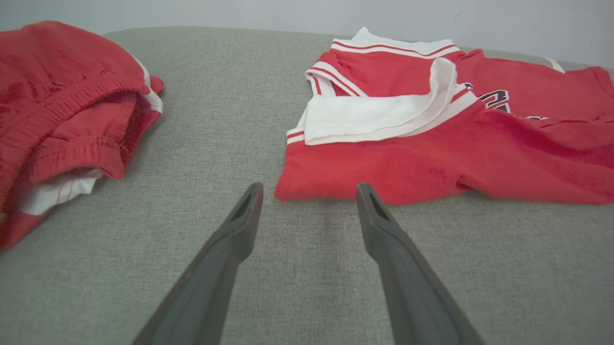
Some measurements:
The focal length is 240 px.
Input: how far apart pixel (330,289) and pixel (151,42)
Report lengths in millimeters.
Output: 350 millimeters
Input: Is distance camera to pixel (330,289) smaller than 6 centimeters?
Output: No
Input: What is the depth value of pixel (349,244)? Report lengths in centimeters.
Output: 14.1 centimeters
